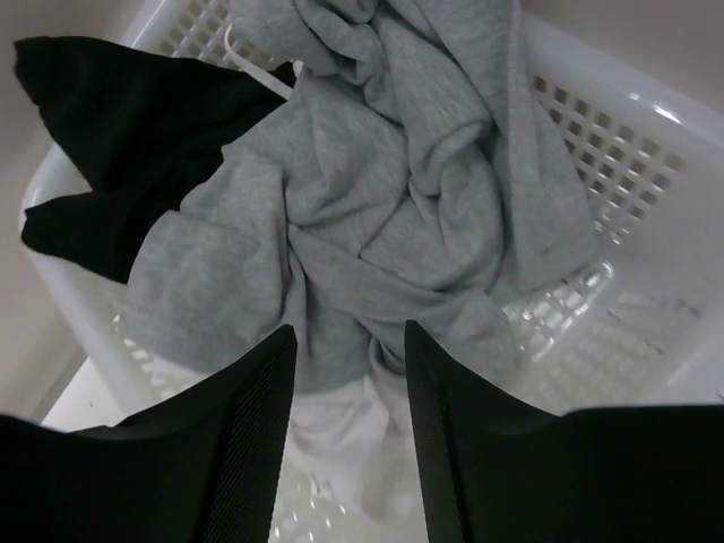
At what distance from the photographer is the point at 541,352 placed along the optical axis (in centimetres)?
25.9

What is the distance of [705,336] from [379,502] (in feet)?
0.575

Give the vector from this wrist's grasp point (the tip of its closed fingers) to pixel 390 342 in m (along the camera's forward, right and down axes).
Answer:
(0.093, 0.020, 0.017)

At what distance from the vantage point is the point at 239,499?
88 millimetres

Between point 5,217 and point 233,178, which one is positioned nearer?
point 233,178

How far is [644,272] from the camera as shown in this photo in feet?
0.783

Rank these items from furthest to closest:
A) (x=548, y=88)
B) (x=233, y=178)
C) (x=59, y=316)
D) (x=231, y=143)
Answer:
(x=59, y=316) > (x=231, y=143) > (x=233, y=178) > (x=548, y=88)

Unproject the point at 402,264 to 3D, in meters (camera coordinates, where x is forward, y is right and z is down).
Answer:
(0.241, 0.021, -0.006)

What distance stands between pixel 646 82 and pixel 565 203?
0.067 meters

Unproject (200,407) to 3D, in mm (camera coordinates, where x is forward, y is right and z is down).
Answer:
(81, -30, 24)

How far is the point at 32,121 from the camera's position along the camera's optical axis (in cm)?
27.3

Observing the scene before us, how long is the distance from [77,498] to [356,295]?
196 mm

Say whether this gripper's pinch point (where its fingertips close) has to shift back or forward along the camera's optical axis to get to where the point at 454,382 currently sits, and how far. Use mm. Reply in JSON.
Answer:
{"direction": "back", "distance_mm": 56}

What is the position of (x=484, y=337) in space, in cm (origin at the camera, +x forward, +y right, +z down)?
(22.4, 6.1, 3.1)

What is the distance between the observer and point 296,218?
244 millimetres

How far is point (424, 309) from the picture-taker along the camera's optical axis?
233 millimetres

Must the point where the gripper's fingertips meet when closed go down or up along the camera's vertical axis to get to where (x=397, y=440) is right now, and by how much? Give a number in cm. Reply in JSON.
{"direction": "down", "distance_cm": 6.9}

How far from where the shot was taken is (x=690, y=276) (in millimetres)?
210

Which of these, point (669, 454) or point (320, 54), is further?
point (320, 54)

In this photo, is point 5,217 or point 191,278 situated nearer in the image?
point 191,278

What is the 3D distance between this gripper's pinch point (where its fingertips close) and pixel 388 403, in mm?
108

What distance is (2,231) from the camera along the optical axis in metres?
0.303

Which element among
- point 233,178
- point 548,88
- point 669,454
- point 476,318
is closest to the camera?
point 669,454

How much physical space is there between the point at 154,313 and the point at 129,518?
0.203 meters

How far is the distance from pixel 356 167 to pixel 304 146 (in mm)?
47

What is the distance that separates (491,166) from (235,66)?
195 millimetres

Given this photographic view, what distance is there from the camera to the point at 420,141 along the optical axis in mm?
210
